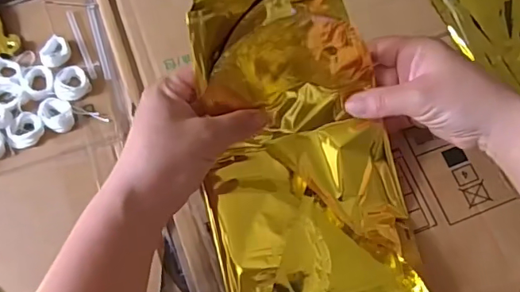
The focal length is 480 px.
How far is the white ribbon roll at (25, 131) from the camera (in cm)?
39.7
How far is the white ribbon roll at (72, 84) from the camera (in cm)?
41.3
